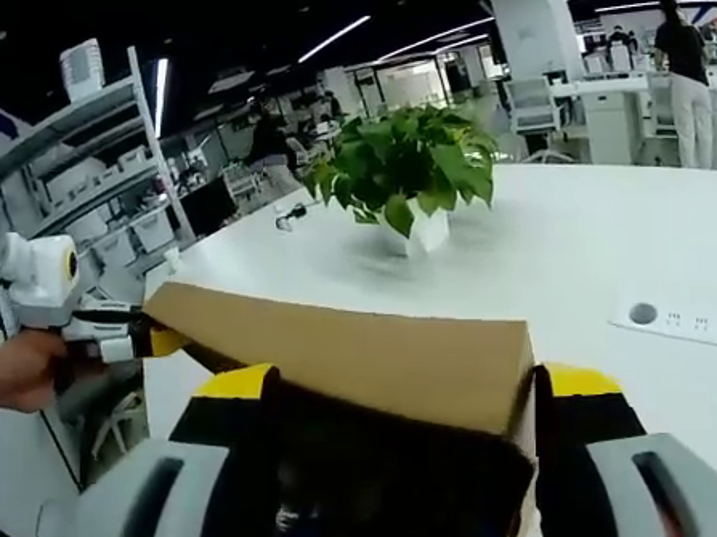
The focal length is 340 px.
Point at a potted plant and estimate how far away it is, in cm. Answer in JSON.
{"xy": [401, 167], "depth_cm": 56.7}
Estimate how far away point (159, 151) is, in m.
1.698
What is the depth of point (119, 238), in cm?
163.7
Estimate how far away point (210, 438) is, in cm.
6.2
